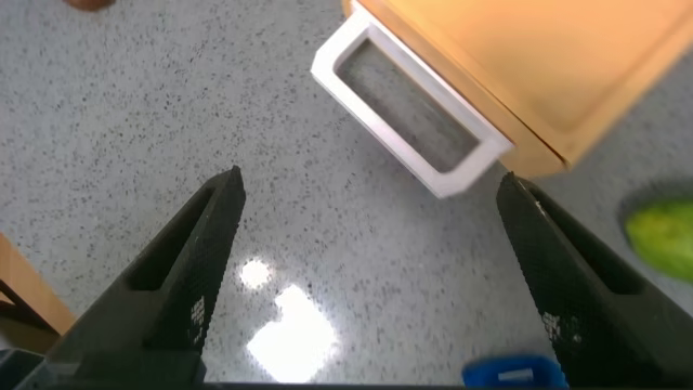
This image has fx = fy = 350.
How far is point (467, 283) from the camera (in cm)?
27.9
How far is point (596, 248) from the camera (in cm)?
8.1
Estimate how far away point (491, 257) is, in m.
0.278
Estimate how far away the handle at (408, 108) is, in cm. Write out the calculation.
Actual span ≈ 14.5 cm
Edge pixels: (330, 37), (480, 175)
Span in the image = √((480 - 330)² + (175 - 37)²) = 204 px
Depth = focal length · actual span / span in the image = 350 · 14.5 / 204 = 24.9 cm
